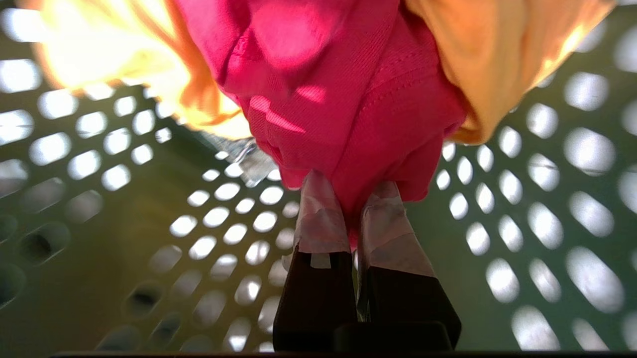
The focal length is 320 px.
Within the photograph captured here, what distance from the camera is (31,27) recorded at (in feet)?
0.52
